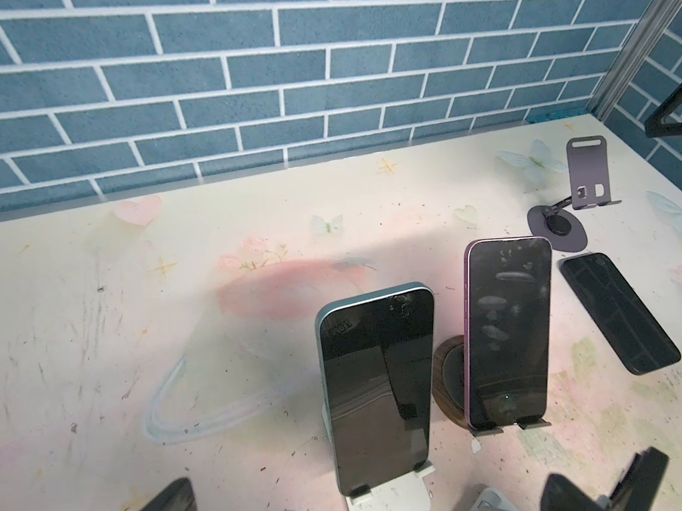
Which answer, right or left, is the mistaken side of the gripper where the black phone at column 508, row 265 sits in the camera view?
left
If the black phone slid sideways at a constant speed, which way, right or left, would get it out of the photo later?
left
